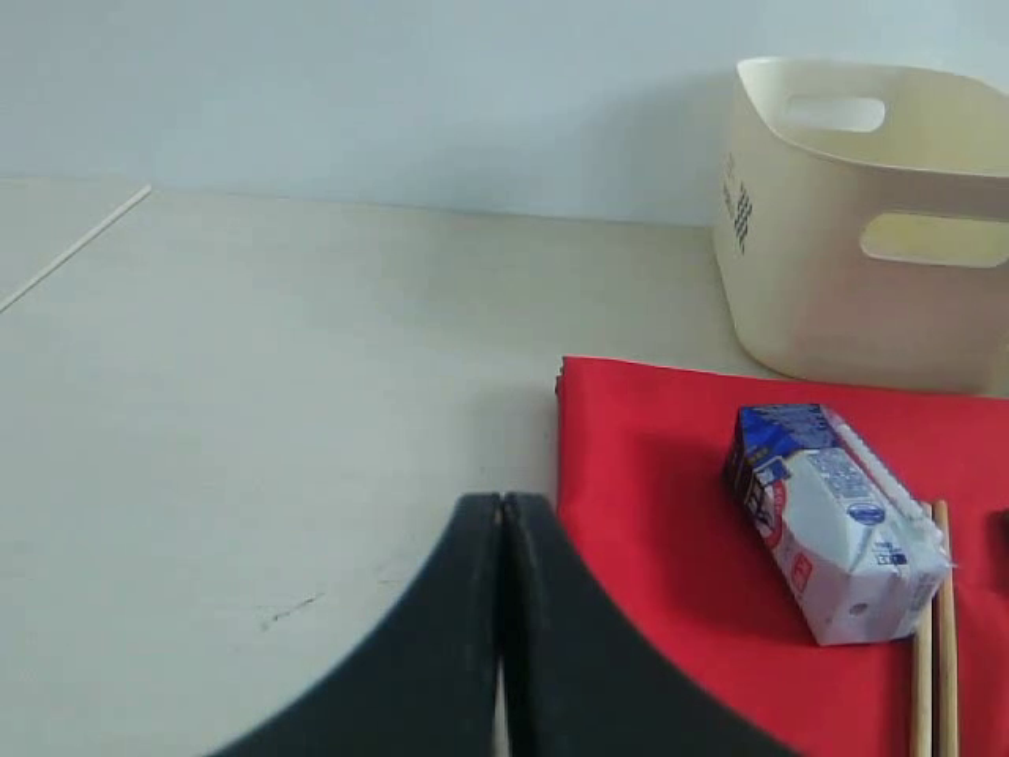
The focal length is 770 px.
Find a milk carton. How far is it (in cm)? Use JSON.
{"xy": [860, 552], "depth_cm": 30.2}
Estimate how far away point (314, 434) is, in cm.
42.7
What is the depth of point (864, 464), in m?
0.341
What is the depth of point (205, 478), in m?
0.396
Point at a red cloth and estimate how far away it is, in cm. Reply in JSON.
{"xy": [650, 516], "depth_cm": 36.8}
